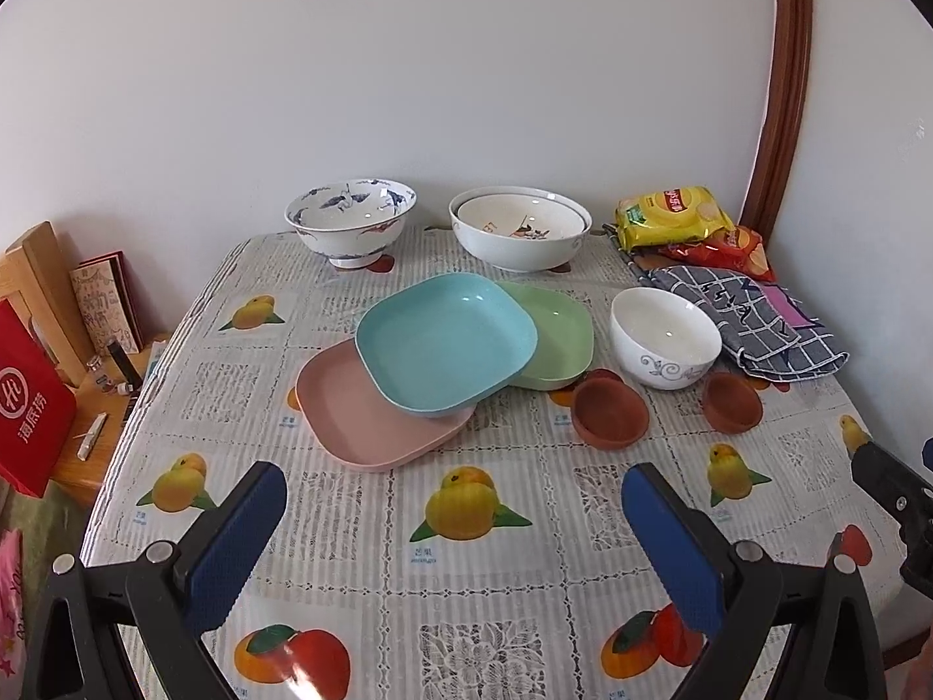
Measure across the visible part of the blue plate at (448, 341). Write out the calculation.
Real size ≈ 14.3 cm
Edges: (372, 380), (519, 304)
Size in the image = √((519 - 372)² + (380 - 304)²) = 165 px
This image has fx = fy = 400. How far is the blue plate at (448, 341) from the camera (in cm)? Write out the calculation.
Distance from the camera = focal length · real size / size in the image = 400 · 14.3 / 165 = 34.7 cm
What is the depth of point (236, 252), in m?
0.569
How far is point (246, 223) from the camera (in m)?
0.599
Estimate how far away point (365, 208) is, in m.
0.574
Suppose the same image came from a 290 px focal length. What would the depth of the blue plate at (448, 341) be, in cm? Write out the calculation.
Distance from the camera = focal length · real size / size in the image = 290 · 14.3 / 165 = 25.1 cm
